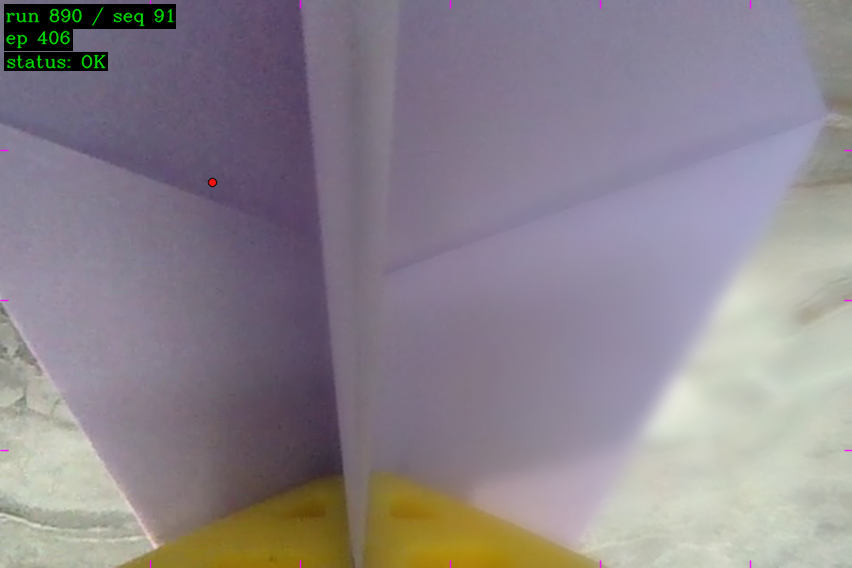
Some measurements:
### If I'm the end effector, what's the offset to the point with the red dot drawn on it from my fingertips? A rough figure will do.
Left 2cm, then up 5cm, then forward 0cm.

